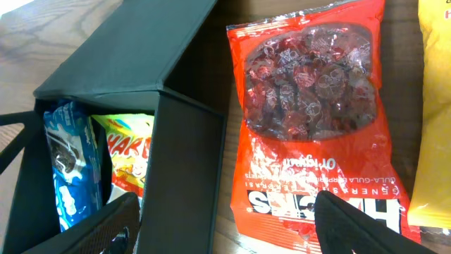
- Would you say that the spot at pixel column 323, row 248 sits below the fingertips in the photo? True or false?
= true
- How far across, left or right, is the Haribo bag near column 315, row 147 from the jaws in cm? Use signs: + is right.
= +5.5
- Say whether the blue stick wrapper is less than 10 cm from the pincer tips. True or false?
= false
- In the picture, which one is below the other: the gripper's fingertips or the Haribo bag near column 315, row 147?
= the gripper's fingertips
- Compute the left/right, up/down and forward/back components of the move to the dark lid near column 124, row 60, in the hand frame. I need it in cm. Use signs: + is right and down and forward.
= -8.5, -4.2, +12.6
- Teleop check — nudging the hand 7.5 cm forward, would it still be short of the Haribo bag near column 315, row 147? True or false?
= false
